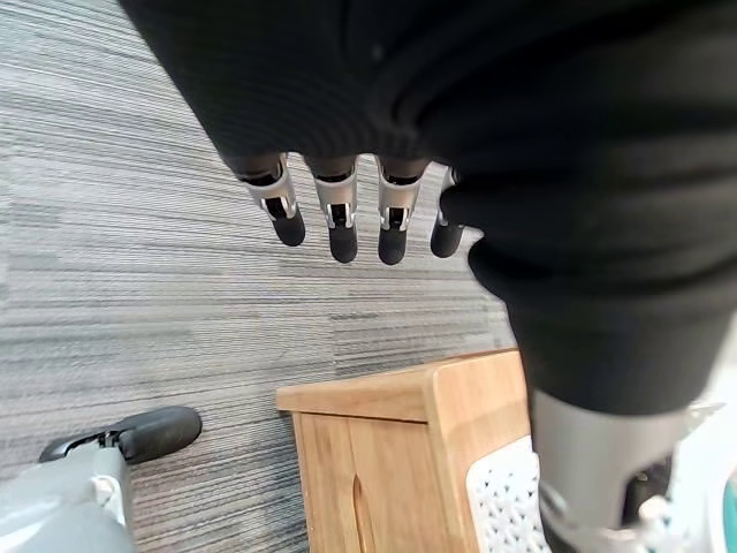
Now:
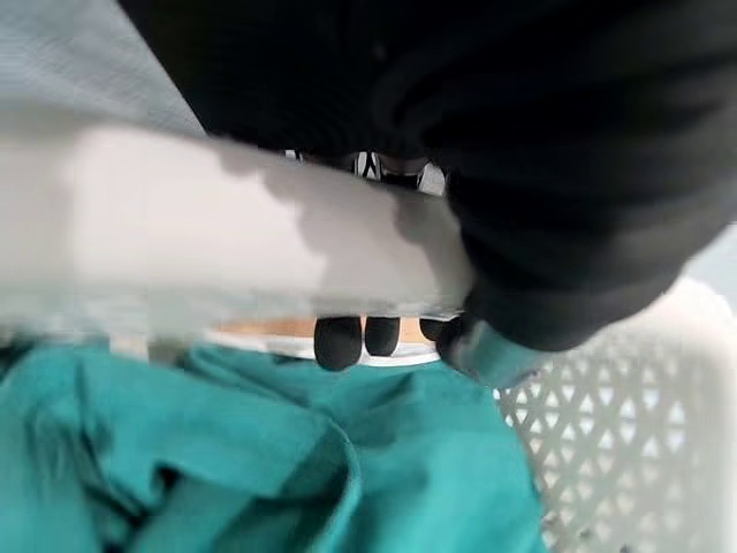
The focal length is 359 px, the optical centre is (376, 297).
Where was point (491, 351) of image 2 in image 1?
on the gripper
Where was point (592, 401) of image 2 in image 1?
out of view
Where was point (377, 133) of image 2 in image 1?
on the gripper
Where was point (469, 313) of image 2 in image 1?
on the gripper
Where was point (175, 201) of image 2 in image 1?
out of view
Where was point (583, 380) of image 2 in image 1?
out of view
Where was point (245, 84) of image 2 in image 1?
on the gripper
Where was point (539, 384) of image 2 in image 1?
out of view
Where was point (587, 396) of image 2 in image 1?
out of view
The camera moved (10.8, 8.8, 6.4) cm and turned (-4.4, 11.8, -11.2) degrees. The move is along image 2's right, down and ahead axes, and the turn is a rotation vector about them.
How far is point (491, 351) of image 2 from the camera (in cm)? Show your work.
Match in image 1: it moves with the camera, so can't triangulate
Depth ≈ 8.7 cm
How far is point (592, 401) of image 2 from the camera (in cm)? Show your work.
Match in image 1: out of view, so can't triangulate
Depth ≈ 17.8 cm
